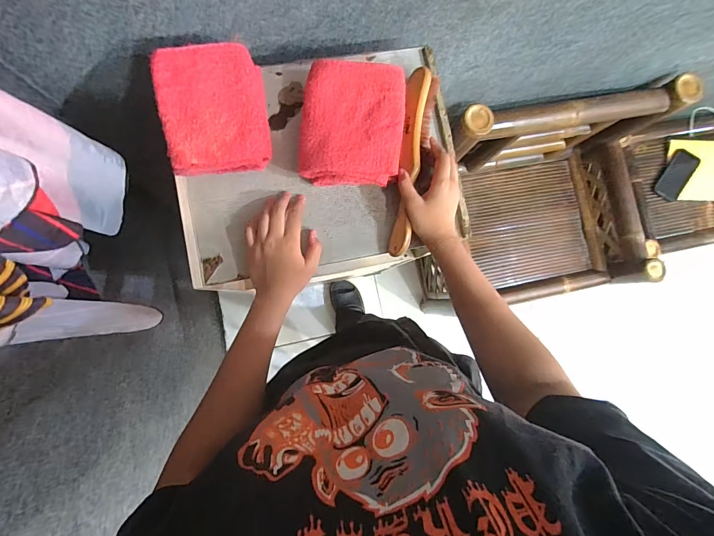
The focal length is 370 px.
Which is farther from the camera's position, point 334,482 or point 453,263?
point 453,263

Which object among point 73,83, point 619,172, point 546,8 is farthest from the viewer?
point 619,172

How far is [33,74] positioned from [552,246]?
130.3cm

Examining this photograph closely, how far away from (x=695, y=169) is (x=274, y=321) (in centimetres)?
138.2

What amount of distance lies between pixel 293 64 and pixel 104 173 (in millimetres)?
300

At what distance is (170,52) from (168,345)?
2.216ft

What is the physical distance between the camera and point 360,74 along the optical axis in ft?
1.554

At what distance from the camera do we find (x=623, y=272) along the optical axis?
1.116m

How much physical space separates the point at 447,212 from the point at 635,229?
903 millimetres

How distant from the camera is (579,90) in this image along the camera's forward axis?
2.879ft

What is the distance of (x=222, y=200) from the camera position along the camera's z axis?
0.512 meters

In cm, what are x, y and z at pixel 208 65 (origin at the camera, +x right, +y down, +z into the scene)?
(-18.2, -24.8, 44.9)

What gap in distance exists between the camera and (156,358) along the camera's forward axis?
2.676 ft

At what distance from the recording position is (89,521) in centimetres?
51.7

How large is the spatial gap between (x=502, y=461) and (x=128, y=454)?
2.221 feet

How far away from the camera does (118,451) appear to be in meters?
0.613

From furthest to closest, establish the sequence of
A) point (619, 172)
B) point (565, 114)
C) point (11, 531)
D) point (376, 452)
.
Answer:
point (619, 172)
point (565, 114)
point (11, 531)
point (376, 452)

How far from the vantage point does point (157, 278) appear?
2.883 ft

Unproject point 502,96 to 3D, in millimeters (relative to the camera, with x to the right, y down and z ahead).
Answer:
(327, -387, 825)

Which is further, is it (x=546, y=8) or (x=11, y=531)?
(x=546, y=8)

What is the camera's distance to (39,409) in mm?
474

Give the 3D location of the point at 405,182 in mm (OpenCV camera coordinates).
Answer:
(65, -116, 494)

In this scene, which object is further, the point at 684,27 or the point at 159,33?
the point at 684,27
